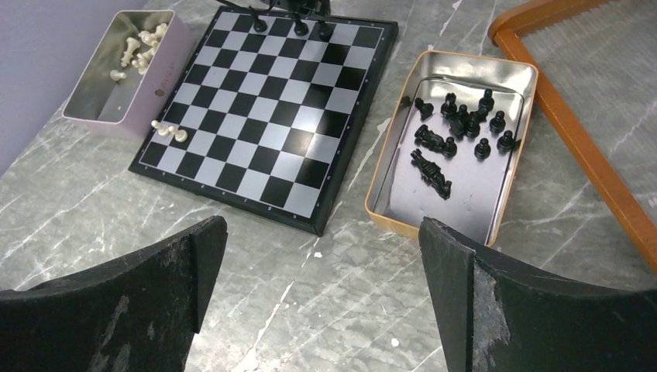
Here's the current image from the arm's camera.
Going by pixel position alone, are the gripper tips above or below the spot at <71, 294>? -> Above
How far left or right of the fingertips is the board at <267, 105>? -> Left by 79mm
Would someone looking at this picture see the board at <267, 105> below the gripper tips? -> No
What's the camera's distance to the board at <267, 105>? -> 422mm
